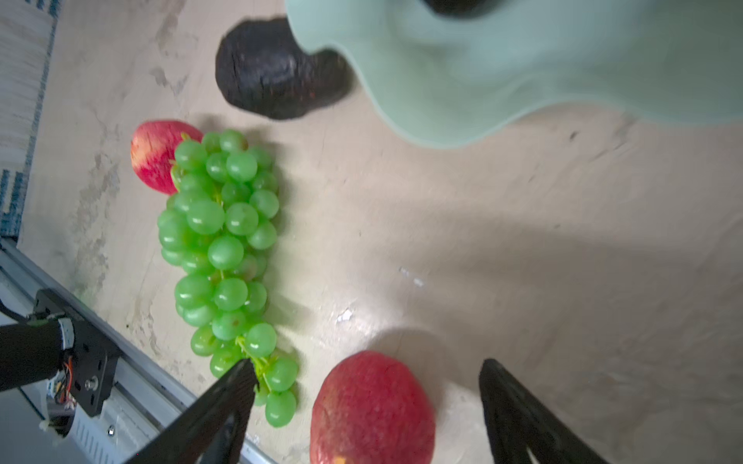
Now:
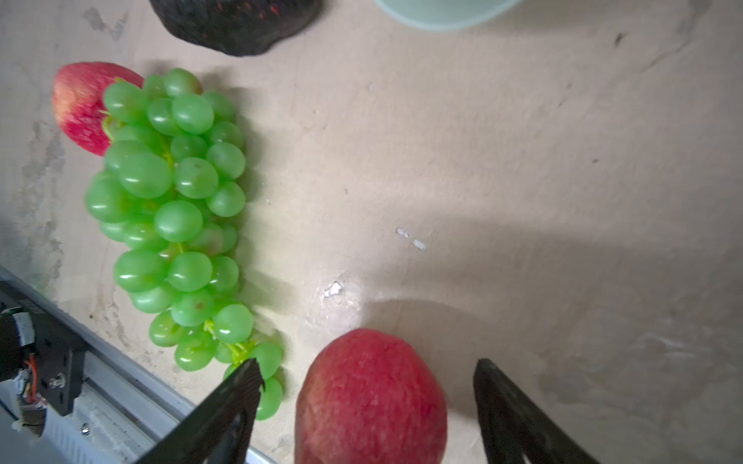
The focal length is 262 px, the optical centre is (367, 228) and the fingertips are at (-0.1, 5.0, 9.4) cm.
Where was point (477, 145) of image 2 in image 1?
[466, 205]
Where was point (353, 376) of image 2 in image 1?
[360, 388]
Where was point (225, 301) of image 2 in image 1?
[254, 320]
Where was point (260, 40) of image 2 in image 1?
[297, 110]
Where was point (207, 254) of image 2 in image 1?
[244, 280]
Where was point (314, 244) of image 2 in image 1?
[331, 276]
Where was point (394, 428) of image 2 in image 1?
[391, 430]
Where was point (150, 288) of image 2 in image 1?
[199, 306]
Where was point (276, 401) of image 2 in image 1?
[290, 412]
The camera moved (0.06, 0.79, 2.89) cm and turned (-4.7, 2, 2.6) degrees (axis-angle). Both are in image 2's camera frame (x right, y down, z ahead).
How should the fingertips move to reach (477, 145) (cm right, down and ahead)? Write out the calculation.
In image 1: (466, 205)
Lens distortion: small
With the camera's turn undone = (466, 205) rotated by (4.7, -2, -2.6) degrees = (455, 179)
Parallax in y = 179 - 145 = 34 px
Pixels from centre = 179 - 228 = -49 px
Depth = (focal length * move down - pixels from centre * move ahead) / parallax = (262 * 0.79 - (-49) * 2.89) / 34 = (206.98 - (-141.61)) / 34 = 348.59 / 34 = 10.3 cm
Right of the camera: about 4.3 cm
Down from the camera: about -3.1 cm
Offset = (right, down, depth) - fingertips = (4.3, -3.1, 10.3) - (-0.1, 5.0, 9.4) = (4.4, -8.1, 0.9) cm
Between the fingers? no
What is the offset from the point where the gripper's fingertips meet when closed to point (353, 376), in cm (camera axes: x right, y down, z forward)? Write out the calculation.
In image 1: (360, 388)
Lens distortion: small, but non-square pixels can throw off triangulation
Depth: about 9.1 cm
Right of the camera: about -0.5 cm
Down from the camera: about 4.8 cm
Offset = (right, down, depth) - fingertips = (-0.5, 4.8, 9.1) - (-0.1, 5.0, 9.4) = (-0.4, -0.2, -0.3) cm
Between the fingers? yes
